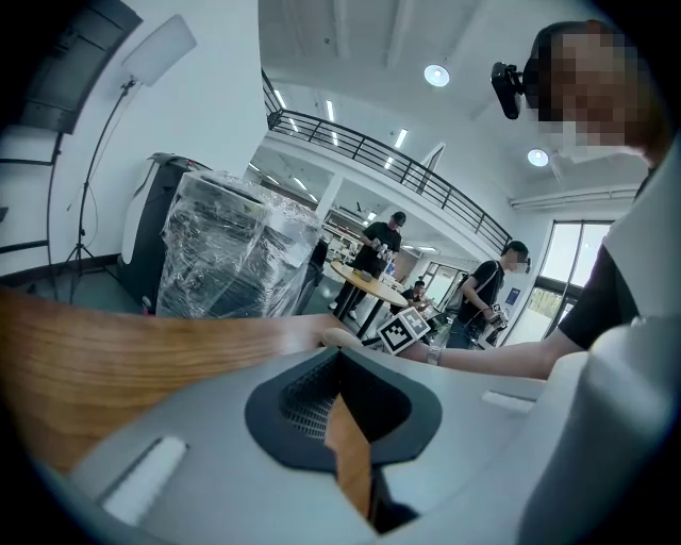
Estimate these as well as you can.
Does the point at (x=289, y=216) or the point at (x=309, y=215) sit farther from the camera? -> The point at (x=309, y=215)
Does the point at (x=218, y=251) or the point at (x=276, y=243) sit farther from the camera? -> The point at (x=276, y=243)
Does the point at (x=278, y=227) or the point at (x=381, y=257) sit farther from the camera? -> The point at (x=381, y=257)
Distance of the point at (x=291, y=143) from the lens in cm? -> 321.3cm
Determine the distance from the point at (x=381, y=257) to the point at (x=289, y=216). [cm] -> 174.1cm
